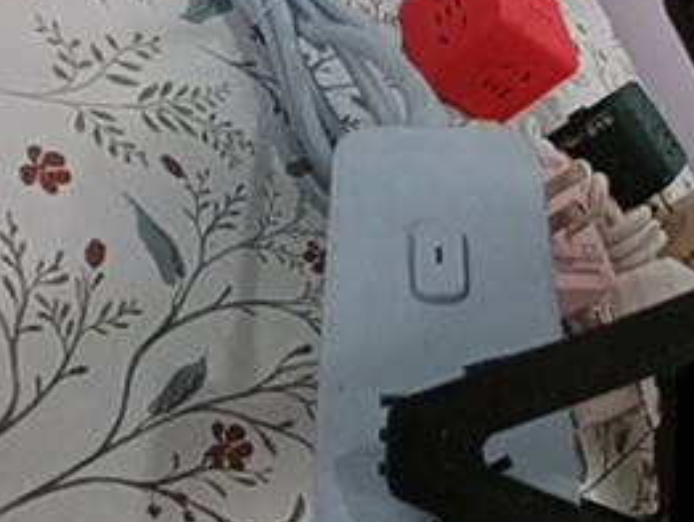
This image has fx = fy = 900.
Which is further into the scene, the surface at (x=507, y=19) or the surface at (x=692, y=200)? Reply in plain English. It's the surface at (x=692, y=200).
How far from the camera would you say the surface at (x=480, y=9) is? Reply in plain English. That's 40.1 cm.
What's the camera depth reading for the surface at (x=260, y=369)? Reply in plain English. Estimated at 27.4 cm.
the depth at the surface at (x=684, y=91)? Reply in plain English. It's roughly 72.2 cm from the lens.
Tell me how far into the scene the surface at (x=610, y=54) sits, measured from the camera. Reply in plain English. Looks like 66.8 cm.
